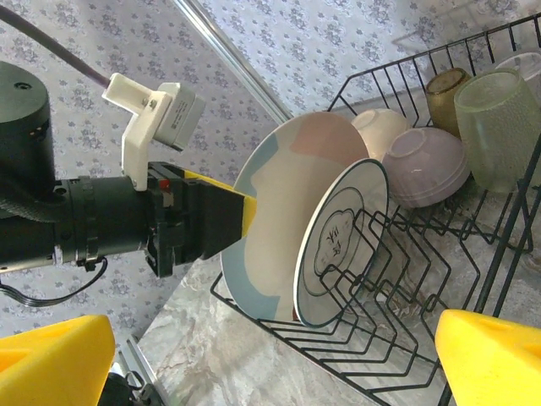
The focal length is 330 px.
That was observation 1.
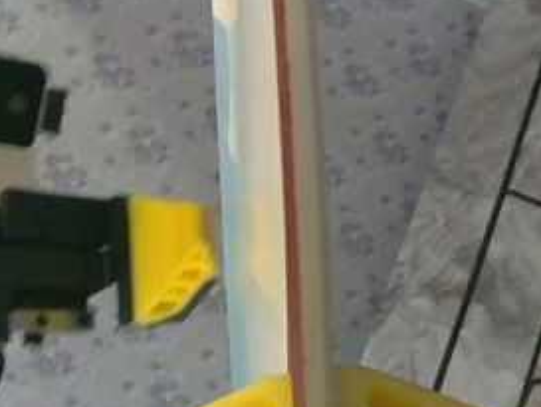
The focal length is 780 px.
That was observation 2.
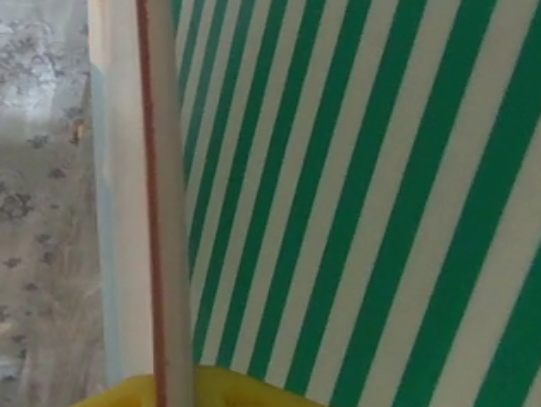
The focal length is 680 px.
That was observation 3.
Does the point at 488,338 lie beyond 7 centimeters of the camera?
yep

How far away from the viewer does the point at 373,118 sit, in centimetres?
18.5 centimeters

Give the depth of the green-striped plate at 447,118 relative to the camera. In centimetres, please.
16.5 centimeters

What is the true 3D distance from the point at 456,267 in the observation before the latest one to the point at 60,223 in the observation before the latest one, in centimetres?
45.7 centimeters

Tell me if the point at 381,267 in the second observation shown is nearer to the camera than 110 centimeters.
yep

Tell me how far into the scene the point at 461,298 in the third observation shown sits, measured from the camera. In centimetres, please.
16.3 centimeters

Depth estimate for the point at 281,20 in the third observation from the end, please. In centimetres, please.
72.8 centimeters

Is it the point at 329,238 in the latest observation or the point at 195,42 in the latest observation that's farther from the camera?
the point at 195,42 in the latest observation

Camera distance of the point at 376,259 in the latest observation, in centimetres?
18.4 centimeters

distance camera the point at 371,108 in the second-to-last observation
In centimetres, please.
90.1 centimeters

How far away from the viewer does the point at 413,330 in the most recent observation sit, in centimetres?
17.5 centimeters

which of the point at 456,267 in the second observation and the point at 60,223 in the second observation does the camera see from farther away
the point at 456,267 in the second observation

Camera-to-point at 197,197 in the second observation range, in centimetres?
84.4 centimeters

